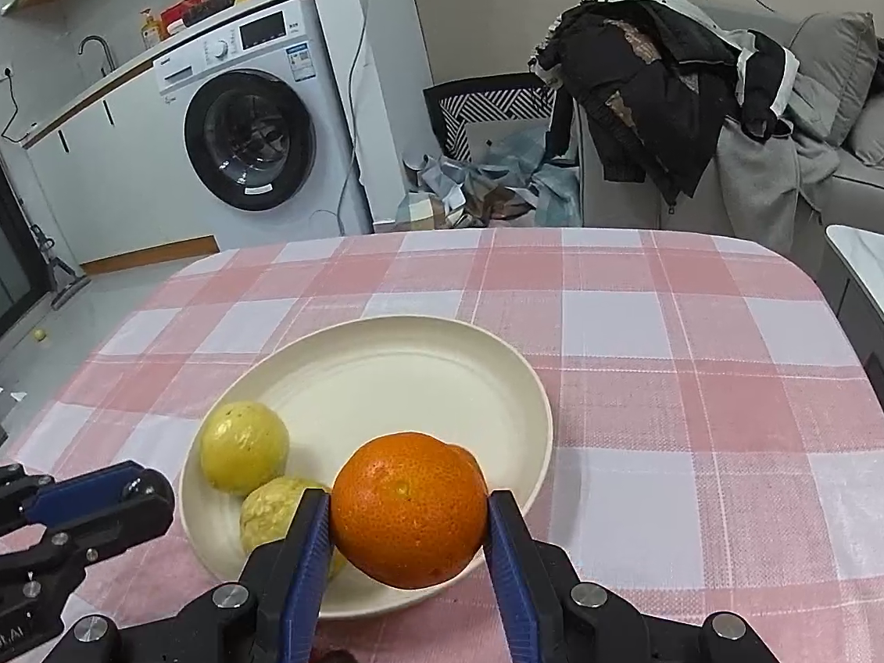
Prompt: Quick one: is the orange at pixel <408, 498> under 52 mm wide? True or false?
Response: true

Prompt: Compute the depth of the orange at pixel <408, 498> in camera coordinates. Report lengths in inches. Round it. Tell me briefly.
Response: The distance between the lens and the orange at pixel <408, 498> is 4 in.

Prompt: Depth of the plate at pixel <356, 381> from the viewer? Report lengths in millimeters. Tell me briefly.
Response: The distance from the camera to the plate at pixel <356, 381> is 293 mm.

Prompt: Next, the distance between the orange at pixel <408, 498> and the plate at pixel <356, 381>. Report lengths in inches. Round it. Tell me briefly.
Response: The orange at pixel <408, 498> and the plate at pixel <356, 381> are 8 in apart.

